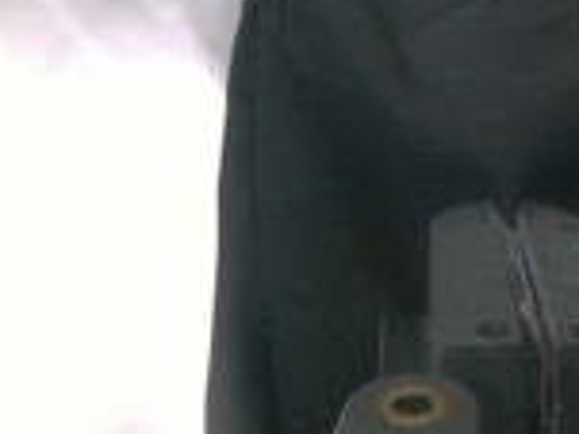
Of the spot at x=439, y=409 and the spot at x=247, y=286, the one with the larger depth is the spot at x=247, y=286.
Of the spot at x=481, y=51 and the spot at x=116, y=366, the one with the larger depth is the spot at x=481, y=51.
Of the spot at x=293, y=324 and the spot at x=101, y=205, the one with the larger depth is the spot at x=101, y=205.
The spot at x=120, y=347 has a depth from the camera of 0.171 m.
